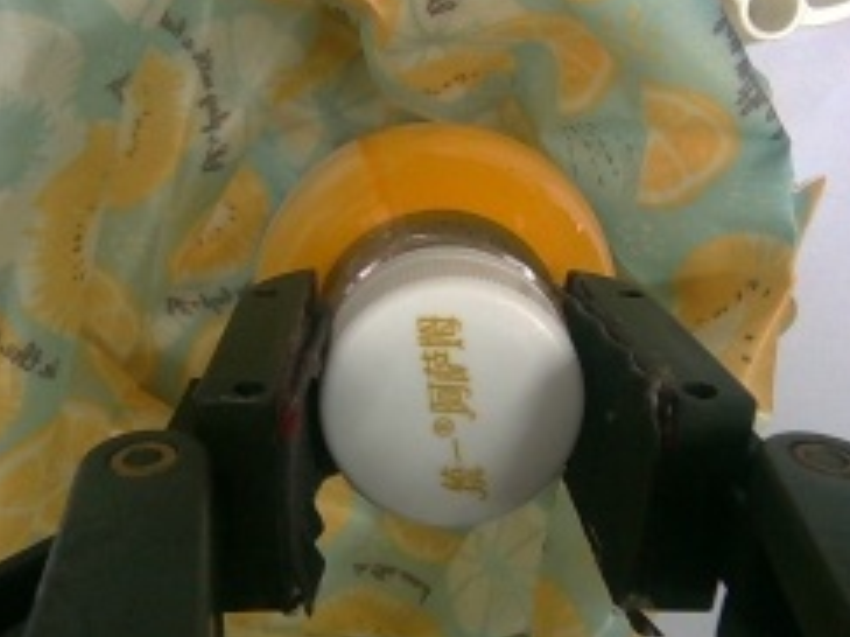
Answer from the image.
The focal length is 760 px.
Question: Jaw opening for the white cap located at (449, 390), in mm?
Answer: 31 mm.

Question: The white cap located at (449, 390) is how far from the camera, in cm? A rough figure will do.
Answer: 9 cm.

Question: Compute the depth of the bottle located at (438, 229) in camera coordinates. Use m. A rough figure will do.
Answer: 0.11 m.

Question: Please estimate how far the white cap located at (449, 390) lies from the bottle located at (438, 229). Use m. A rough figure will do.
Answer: 0.03 m.

